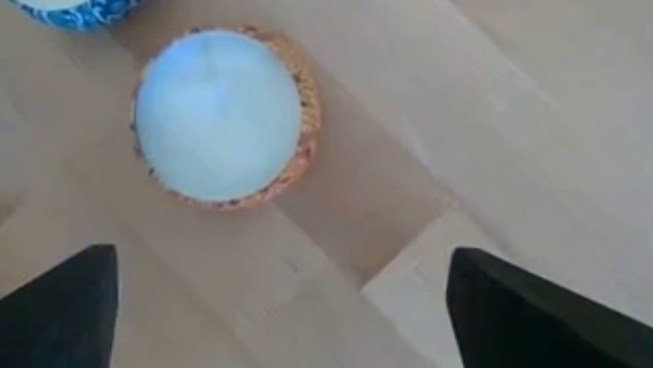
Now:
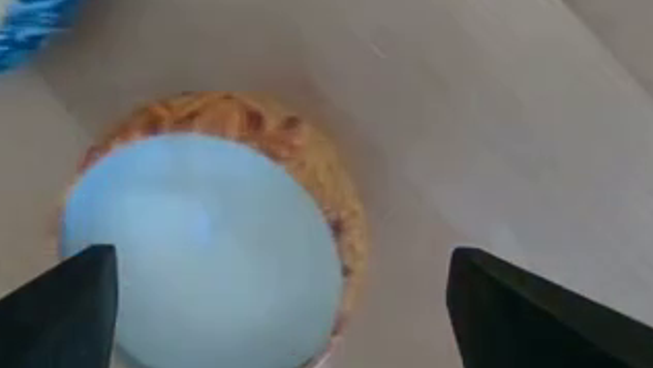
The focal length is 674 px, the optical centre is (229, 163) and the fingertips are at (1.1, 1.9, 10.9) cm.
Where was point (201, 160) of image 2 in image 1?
[224, 51]
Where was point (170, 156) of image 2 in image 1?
[206, 48]
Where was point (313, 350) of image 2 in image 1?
[281, 170]
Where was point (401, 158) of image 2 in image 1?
[345, 79]
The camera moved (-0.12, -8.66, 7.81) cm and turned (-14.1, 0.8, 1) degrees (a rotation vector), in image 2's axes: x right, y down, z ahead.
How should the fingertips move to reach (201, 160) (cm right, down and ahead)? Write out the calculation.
Same point in image 1: (224, 51)
Lens distortion: small
Corrected for the turn = (224, 51) rotated by (14.1, -0.8, -1) degrees = (210, -130)
Disparity in y = -130 − 160 = -290 px
Pixels from centre = -130 − 163 = -293 px
Depth = (focal length × move down − pixels from centre × move ahead) / disparity = (674 × (-8.66) − (-293) × 7.81) / (-290) = (-5836.84 − (-2288.33)) / (-290) = -3548.51 / (-290) = 12.2 cm
Right of the camera = (x − centre x) × depth / focal length = (201 − 229) × 12.2 / 674 = -0.5 cm
Down from the camera = (y − centre y) × depth / focal length = (160 − 163) × 12.2 / 674 = -0.1 cm
Offset = (right, down, depth) − fingertips = (-0.5, -0.1, 12.2) − (1.1, 1.9, 10.9) = (-1.6, -2.0, 1.3) cm
If I closed now, would that point be between the fingertips? no
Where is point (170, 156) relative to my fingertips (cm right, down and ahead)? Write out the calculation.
Same point in image 1: (206, 48)
Lens distortion: small
Corrected for the turn = (206, 48) rotated by (14.1, -0.8, -1) degrees = (191, -134)
Disparity in y = -134 − 156 = -290 px
Pixels from centre = -134 − 163 = -297 px
Depth = (focal length × move down − pixels from centre × move ahead) / disparity = (674 × (-8.66) − (-297) × 7.81) / (-290) = (-5836.84 − (-2319.57)) / (-290) = -3517.27 / (-290) = 12.1 cm
Right of the camera = (x − centre x) × depth / focal length = (170 − 229) × 12.1 / 674 = -1.1 cm
Down from the camera = (y − centre y) × depth / focal length = (156 − 163) × 12.1 / 674 = -0.1 cm
Offset = (right, down, depth) − fingertips = (-1.1, -0.1, 12.1) − (1.1, 1.9, 10.9) = (-2.2, -2.0, 1.2) cm
If I closed now, would that point be between the fingertips? no
